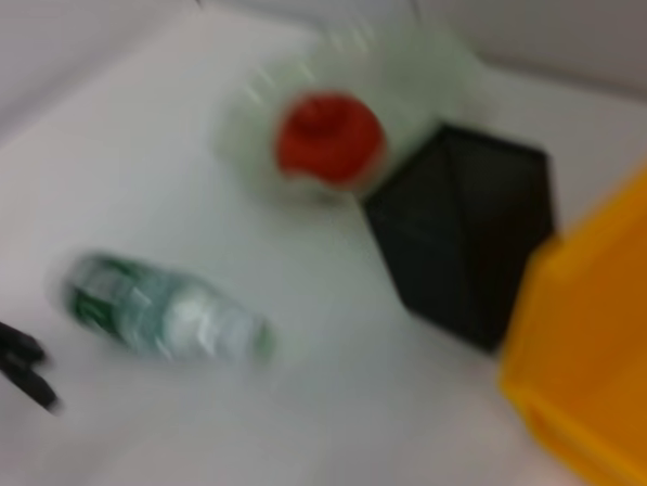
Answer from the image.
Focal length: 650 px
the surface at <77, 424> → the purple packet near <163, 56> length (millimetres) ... not found
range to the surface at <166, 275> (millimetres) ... 427
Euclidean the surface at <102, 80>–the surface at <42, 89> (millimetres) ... 91
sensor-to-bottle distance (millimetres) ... 411
